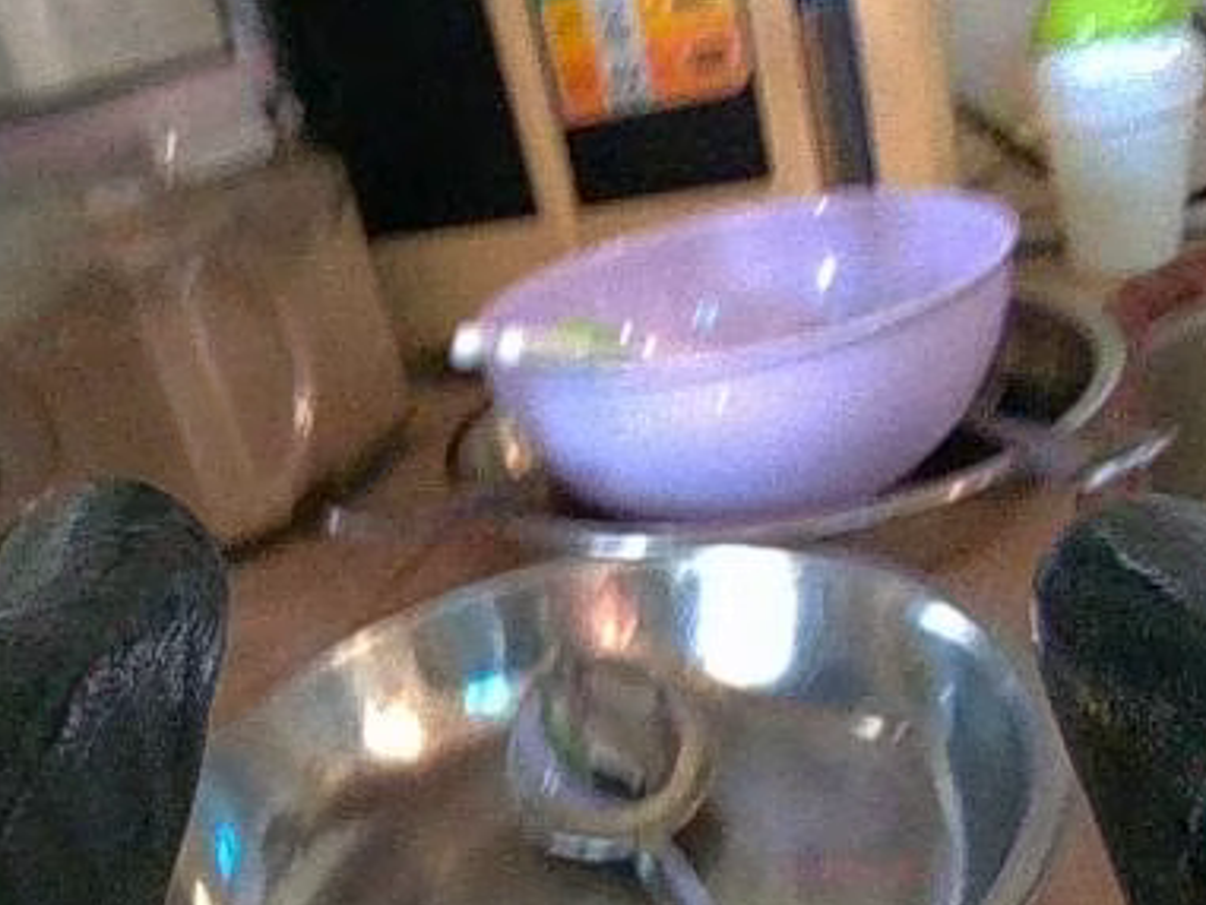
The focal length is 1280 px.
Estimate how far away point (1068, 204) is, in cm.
44.6
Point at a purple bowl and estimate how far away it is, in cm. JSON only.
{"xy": [821, 400], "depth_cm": 28.4}
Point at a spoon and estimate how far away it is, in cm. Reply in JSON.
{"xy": [612, 757], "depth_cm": 24.5}
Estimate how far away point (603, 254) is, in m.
0.39
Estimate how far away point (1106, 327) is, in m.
0.33
